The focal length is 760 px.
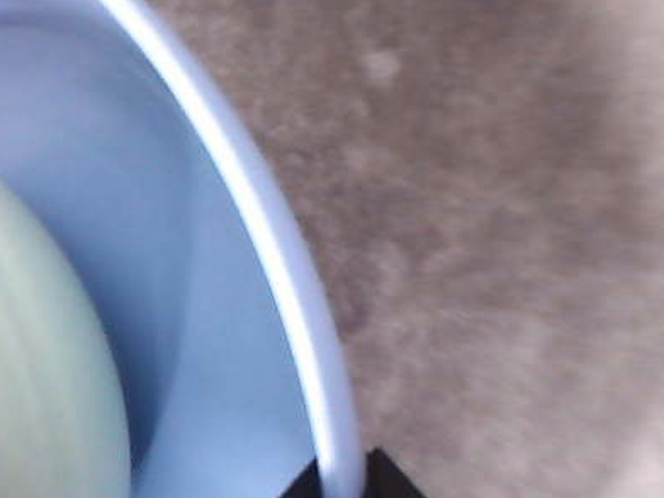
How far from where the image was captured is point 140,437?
0.500 ft

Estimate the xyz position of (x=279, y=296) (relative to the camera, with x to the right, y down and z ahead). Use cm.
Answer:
(-0.7, 0.6, 9.7)

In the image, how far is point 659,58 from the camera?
0.447 ft

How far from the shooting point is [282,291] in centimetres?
9.6

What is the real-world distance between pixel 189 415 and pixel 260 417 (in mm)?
19

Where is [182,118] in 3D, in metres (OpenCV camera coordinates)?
(-0.025, -0.022, 0.132)

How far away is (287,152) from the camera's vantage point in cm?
17.7

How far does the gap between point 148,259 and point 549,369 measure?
8.0 cm

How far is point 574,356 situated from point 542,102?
0.048 m

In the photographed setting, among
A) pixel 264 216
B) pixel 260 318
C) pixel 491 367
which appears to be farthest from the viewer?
pixel 491 367

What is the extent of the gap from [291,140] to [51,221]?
0.179ft

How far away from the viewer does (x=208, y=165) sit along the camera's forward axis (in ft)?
0.429

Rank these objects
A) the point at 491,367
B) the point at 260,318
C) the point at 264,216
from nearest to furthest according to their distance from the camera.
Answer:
the point at 264,216, the point at 260,318, the point at 491,367

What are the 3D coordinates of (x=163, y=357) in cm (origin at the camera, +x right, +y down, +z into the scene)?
(-3.2, 2.1, 14.7)

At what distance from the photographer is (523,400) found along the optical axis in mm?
149

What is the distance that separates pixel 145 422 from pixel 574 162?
0.319ft

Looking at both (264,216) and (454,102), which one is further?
(454,102)

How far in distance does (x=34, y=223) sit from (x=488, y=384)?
0.301 ft

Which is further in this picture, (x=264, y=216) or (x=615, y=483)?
(x=615, y=483)

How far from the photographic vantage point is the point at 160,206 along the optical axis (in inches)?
5.61

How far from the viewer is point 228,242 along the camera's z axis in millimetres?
132

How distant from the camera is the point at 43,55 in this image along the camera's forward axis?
151 millimetres

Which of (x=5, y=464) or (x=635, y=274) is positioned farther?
(x=635, y=274)
